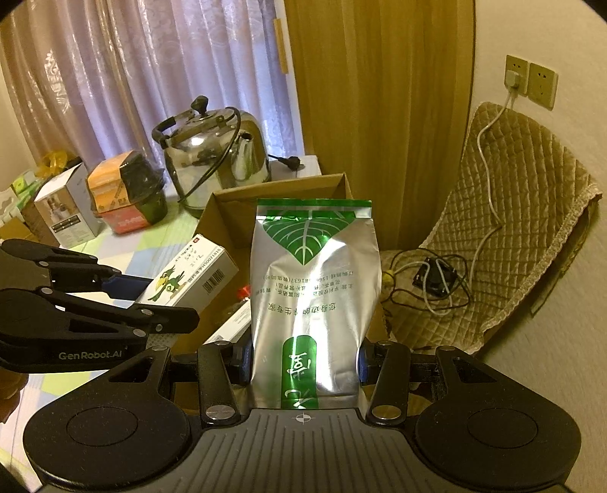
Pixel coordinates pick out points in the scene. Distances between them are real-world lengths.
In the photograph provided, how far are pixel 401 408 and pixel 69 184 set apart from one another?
797mm

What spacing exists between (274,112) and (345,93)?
923 millimetres

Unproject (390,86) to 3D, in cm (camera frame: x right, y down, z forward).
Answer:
(22.5, -45.6, 60.6)

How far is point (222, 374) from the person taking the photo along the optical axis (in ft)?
0.247

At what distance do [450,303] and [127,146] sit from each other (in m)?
1.776

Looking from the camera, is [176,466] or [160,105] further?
[160,105]

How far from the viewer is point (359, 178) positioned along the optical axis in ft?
2.661

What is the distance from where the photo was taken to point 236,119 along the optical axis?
0.494m

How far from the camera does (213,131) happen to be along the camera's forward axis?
470 millimetres

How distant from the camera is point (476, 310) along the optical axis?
662 mm

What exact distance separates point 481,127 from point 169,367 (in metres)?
0.768

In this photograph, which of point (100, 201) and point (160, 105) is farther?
point (160, 105)

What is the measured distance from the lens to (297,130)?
76.1 cm

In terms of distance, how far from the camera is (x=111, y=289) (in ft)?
0.572

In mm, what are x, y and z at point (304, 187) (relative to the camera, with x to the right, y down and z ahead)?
(2, -114, 419)

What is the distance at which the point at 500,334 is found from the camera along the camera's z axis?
27.00 inches

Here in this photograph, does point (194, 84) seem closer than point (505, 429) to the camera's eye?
No

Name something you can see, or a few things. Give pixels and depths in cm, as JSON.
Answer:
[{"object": "medicine box", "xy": [188, 275], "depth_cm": 19.0}, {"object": "cardboard box", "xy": [281, 189], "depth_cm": 42.1}, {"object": "dark jar", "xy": [129, 189], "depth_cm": 51.3}, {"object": "silver foil bag", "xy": [315, 273], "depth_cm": 13.1}, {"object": "quilted chair", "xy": [524, 227], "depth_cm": 46.6}]
